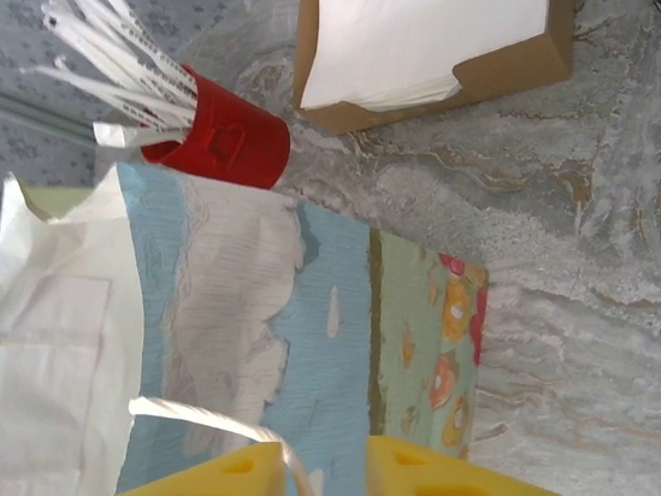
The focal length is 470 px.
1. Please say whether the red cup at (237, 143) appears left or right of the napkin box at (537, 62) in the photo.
Left.
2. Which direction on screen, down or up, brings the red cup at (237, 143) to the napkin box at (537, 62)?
Up.
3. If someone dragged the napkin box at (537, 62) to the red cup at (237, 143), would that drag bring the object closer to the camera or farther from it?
Farther.
